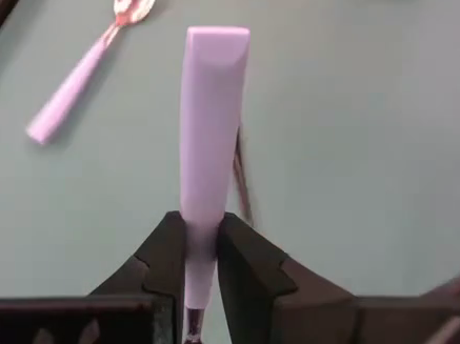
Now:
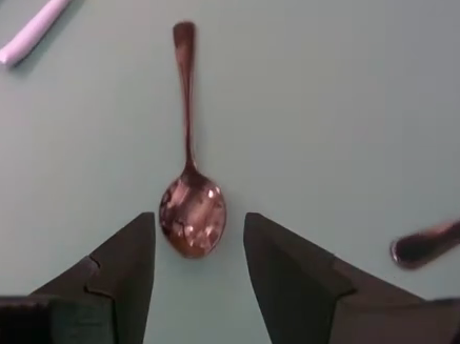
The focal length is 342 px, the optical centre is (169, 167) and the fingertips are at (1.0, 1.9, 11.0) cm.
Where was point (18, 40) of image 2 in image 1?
[50, 113]
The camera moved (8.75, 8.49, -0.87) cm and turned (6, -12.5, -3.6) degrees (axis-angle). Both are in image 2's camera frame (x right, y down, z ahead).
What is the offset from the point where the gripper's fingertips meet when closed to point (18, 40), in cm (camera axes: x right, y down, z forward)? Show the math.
Same point in image 1: (50, 113)
Lens distortion: small
Without the rotation = (50, 113) rotated by (-6, 12.5, 3.6) degrees = (132, 146)
Parallax in x = 132 − 18 = 114 px
Pixels from centre = 132 − 169 = -37 px
Depth = (focal length × move right − pixels from centre × move ahead) / parallax = (342 × 8.75 − (-37) × (-0.87)) / 114 = (2992.5 − 32.19) / 114 = 2960.31 / 114 = 26.0 cm
Right of the camera ≈ -11.6 cm
Down from the camera ≈ -9.8 cm
From the fingertips = (right, down, depth) − fingertips = (-11.6, -9.8, 26.0) − (1.0, 1.9, 11.0) = (-12.6, -11.7, 15.0) cm
Between the fingers? no
